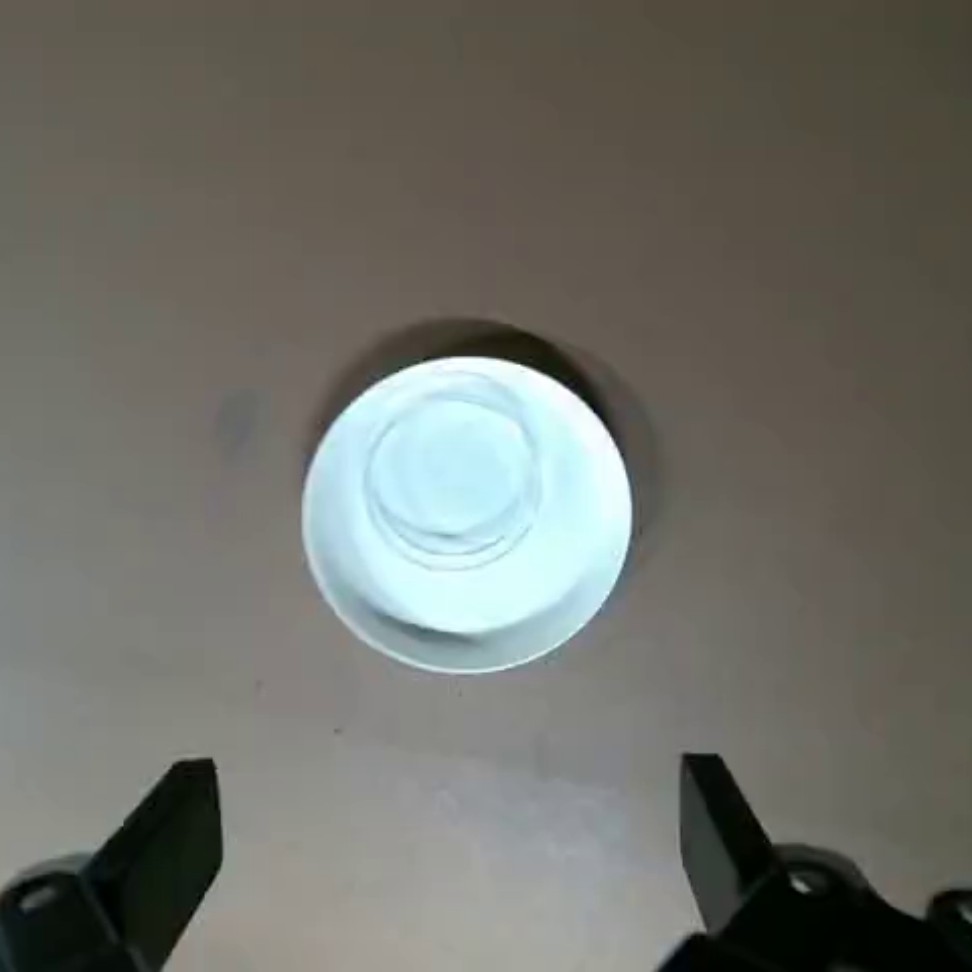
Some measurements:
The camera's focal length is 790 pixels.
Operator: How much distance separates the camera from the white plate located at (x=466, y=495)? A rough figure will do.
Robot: 0.45 metres
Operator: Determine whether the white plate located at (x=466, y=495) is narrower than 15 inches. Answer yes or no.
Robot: yes
